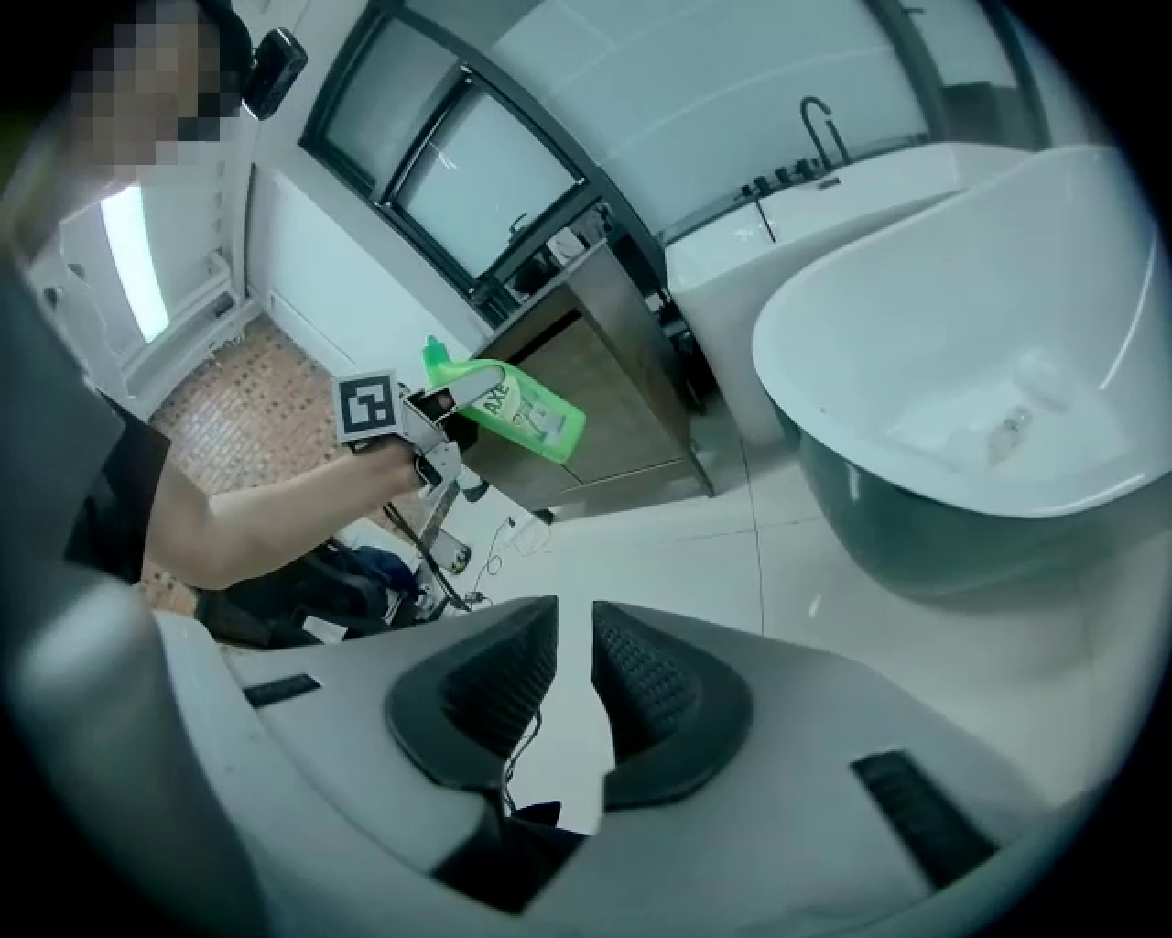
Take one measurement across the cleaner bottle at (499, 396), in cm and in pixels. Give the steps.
Physical size ≈ 22.6 cm
Edge pixels: (423, 357), (579, 438)
Apparent size = √((579 − 423)² + (438 − 357)²) = 176 px
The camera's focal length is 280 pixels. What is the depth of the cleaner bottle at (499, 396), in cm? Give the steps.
Depth = focal length × physical size / apparent size = 280 × 22.6 / 176 = 36.0 cm
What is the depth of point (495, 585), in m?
1.26
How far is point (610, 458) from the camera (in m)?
0.81
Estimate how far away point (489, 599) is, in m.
1.21
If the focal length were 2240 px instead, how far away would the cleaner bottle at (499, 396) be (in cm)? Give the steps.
Depth = focal length × physical size / apparent size = 2240 × 22.6 / 176 = 287.6 cm
